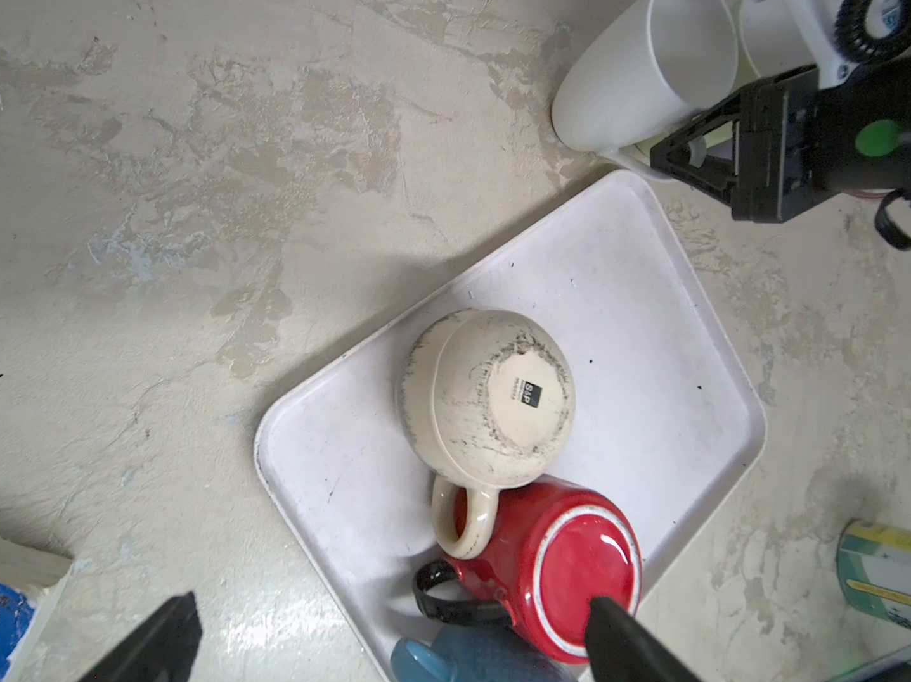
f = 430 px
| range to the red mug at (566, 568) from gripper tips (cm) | 17.0 |
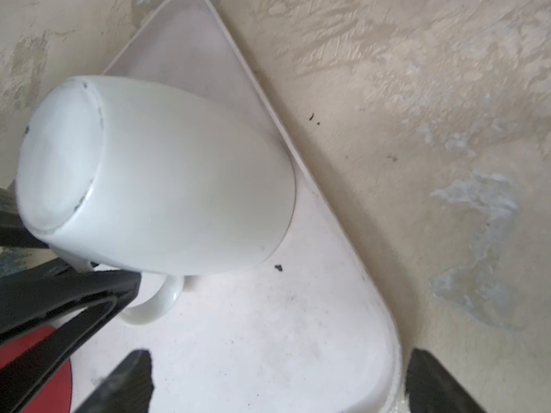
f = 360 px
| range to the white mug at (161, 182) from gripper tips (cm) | 6.7 |
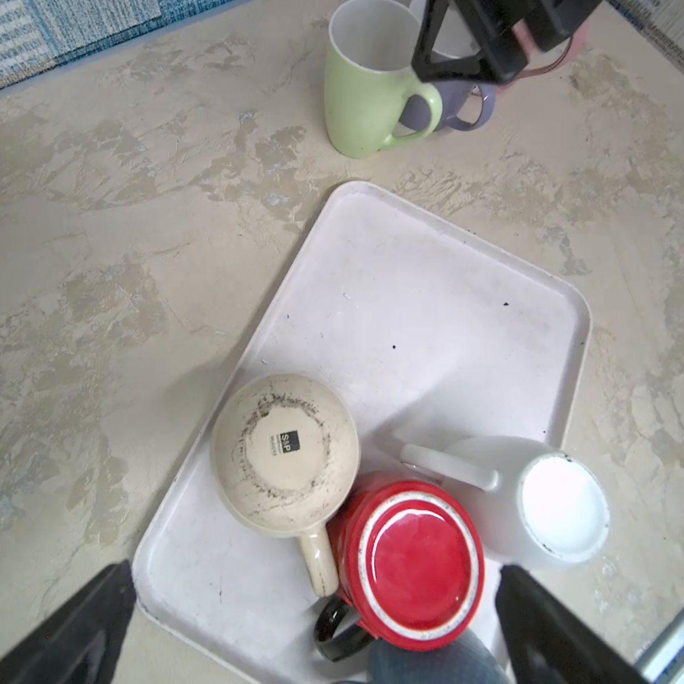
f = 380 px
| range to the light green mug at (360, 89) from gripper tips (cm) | 32.9 |
